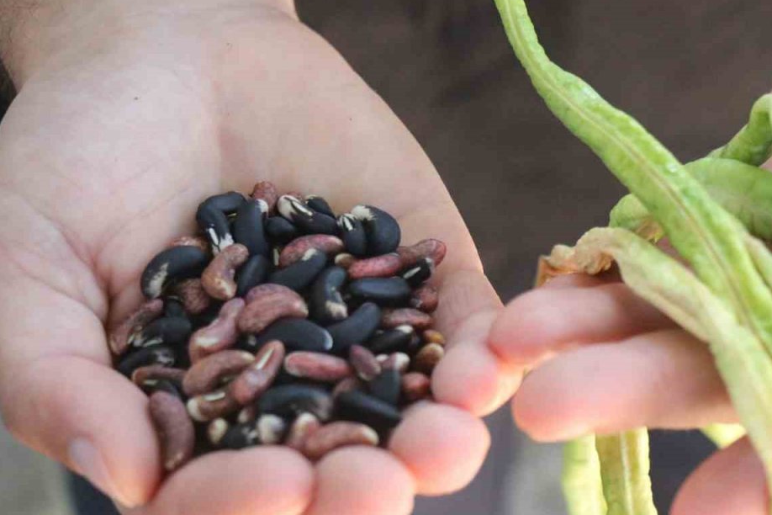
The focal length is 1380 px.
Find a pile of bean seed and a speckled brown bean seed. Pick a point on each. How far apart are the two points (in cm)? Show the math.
Pile of bean seed: pixel (282, 327), depth ≈ 24.7 cm
Speckled brown bean seed: pixel (172, 430), depth ≈ 22.2 cm
Difference across the image ≈ 2.0 cm
Depth difference = 24.7 - 22.2 = 2.5 cm
Straight-line distance = √(difference across the image² + depth difference²) = √(2.0² + 2.5²) = 3.2 cm
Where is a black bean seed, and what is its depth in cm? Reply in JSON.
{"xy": [297, 335], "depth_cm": 24.5}
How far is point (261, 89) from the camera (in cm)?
30.0
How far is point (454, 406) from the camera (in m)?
0.22
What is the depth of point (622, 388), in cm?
21.0
